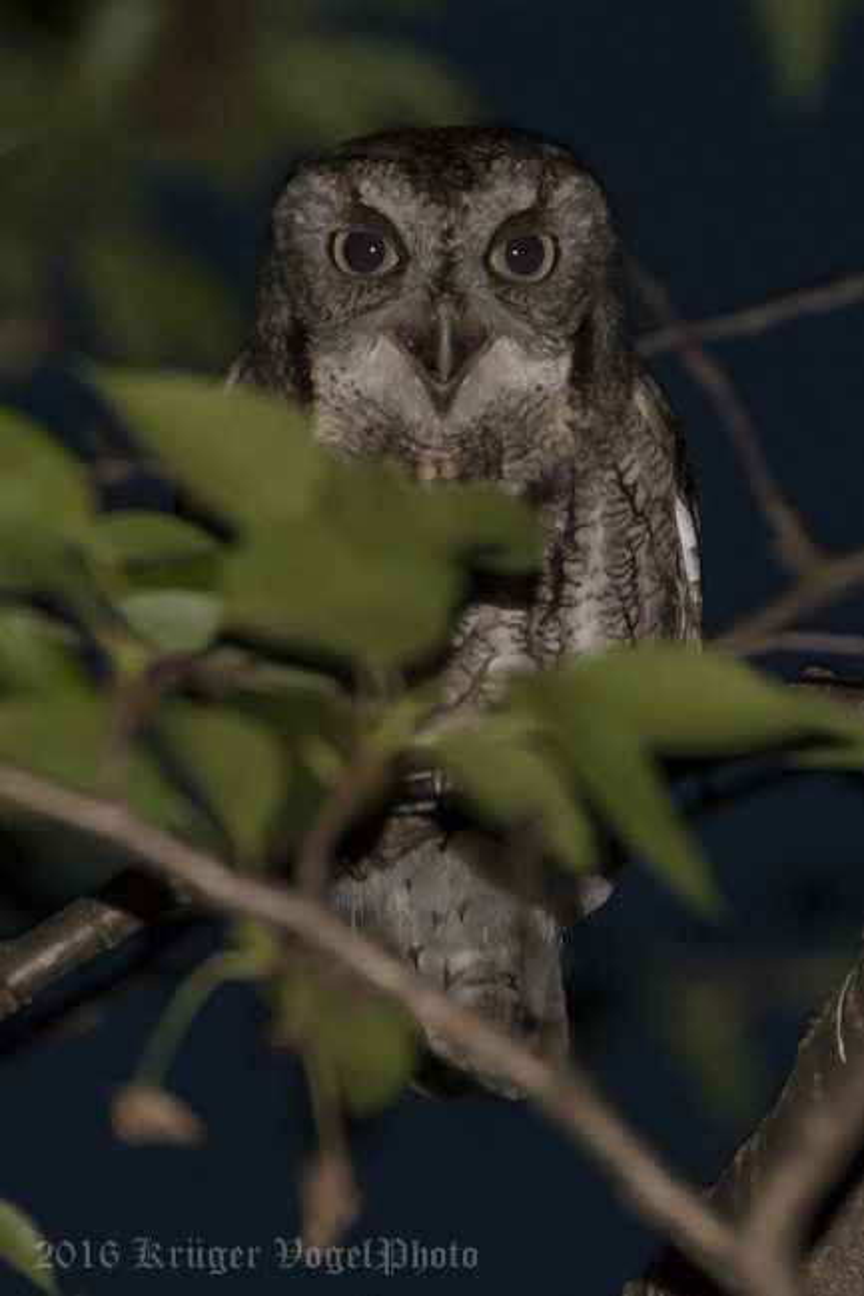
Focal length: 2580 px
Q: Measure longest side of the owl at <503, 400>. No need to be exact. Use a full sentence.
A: The longest visible dimension of the owl at <503, 400> is 0.21 m.
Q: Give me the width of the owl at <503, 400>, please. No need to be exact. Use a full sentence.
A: For the owl at <503, 400>, the width is 0.10 m.
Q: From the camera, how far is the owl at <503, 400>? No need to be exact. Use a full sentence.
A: Seen from the camera, the owl at <503, 400> lies at a depth of 0.56 m.
